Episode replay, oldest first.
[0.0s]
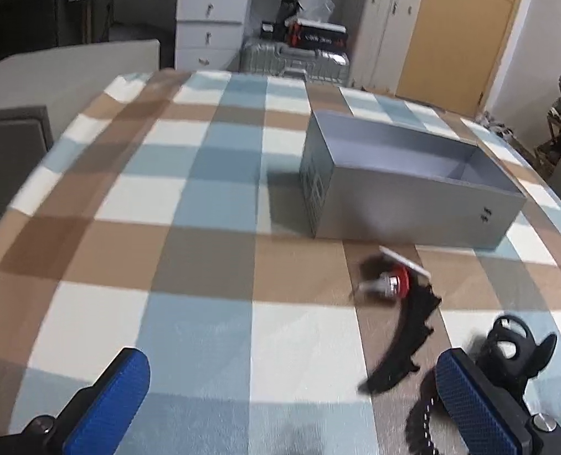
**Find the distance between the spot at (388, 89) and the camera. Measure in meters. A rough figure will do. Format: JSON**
{"value_m": 1.6}

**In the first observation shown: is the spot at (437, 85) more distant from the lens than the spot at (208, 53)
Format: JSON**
{"value": true}

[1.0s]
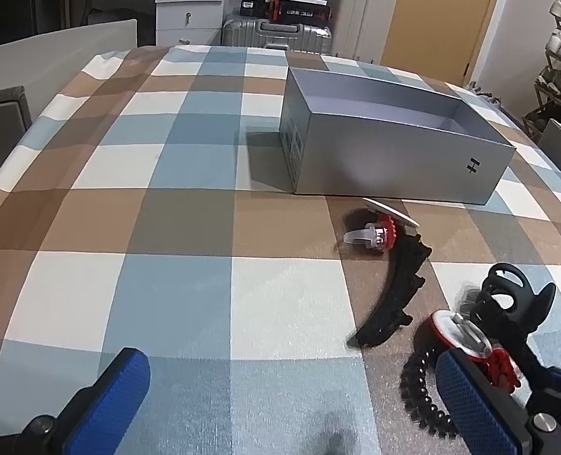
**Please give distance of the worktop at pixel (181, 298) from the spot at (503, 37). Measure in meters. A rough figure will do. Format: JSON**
{"value_m": 2.6}

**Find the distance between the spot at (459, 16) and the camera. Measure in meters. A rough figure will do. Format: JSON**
{"value_m": 1.8}

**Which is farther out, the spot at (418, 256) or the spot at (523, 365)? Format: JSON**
{"value": "spot at (418, 256)"}

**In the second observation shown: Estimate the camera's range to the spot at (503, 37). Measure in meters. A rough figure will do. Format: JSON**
{"value_m": 1.7}

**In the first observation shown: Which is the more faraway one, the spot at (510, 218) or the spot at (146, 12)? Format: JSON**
{"value": "spot at (146, 12)"}

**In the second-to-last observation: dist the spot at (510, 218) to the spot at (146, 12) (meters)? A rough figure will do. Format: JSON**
{"value_m": 2.2}

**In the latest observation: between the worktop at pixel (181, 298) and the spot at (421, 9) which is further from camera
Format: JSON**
{"value": "spot at (421, 9)"}

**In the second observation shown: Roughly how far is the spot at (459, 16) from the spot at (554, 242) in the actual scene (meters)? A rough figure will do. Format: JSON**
{"value_m": 2.3}

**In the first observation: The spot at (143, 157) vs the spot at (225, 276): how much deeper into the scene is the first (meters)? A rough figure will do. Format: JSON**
{"value_m": 0.1}

